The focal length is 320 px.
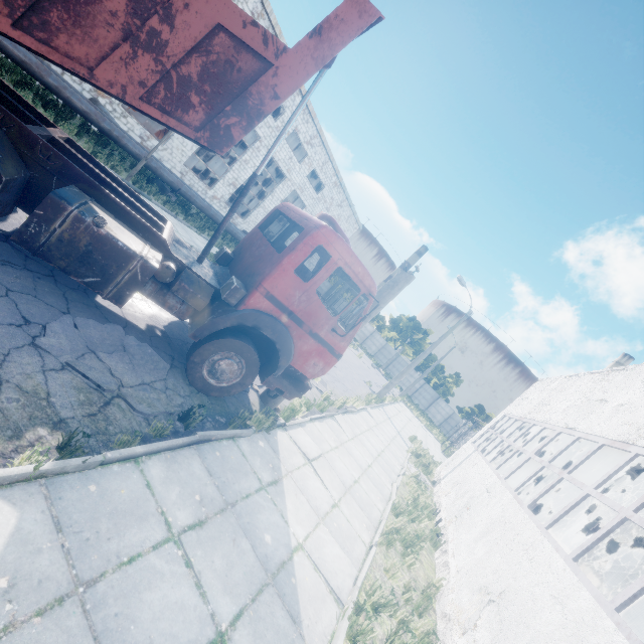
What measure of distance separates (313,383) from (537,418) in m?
8.73

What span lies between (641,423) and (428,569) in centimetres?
581

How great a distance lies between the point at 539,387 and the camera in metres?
16.3

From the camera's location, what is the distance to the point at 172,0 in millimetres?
3375

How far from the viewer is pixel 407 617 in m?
5.30

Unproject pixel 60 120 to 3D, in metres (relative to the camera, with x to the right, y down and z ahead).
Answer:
(-9.74, -7.53, 12.02)

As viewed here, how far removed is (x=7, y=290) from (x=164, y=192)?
14.8 meters

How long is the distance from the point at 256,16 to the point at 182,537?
2380 centimetres

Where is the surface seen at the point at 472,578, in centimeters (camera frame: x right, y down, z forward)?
(312, 530, 667)

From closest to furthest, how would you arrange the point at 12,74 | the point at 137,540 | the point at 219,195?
the point at 137,540 → the point at 12,74 → the point at 219,195

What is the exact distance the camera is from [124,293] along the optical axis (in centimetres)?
445

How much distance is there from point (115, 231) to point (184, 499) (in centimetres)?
353

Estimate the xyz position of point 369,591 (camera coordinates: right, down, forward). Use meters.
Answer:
(0.80, 4.52, 5.41)

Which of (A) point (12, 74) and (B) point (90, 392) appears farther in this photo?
(A) point (12, 74)

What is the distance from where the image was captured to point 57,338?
4207 mm

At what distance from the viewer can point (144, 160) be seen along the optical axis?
43.7 feet

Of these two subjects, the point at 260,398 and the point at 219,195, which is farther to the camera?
the point at 219,195

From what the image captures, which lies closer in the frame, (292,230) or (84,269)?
(84,269)

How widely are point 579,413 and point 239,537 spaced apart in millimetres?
10475

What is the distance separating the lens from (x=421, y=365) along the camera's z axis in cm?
5778

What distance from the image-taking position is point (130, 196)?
5.82 meters

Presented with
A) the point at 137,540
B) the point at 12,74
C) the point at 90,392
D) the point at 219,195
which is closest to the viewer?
the point at 137,540

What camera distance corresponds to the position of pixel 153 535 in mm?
3279
